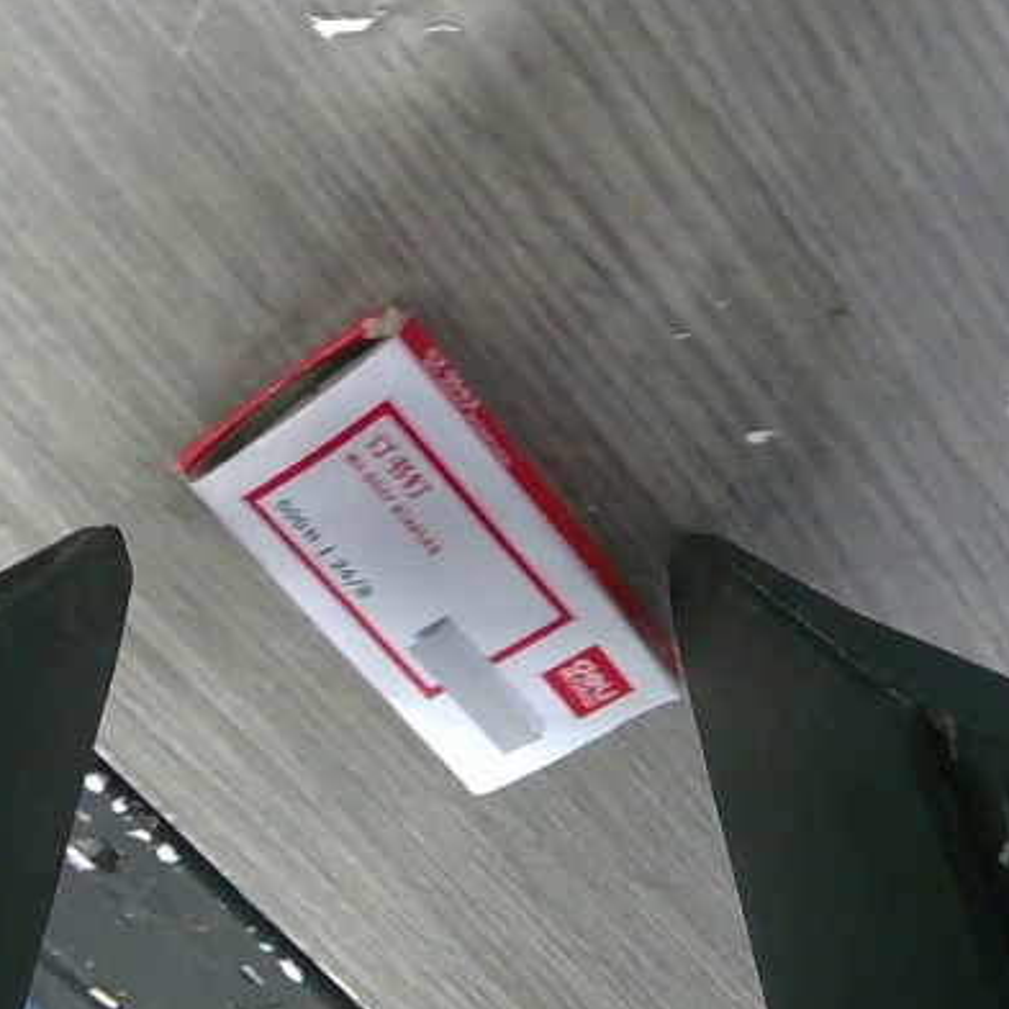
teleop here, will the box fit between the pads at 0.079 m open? yes
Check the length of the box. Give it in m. 0.073
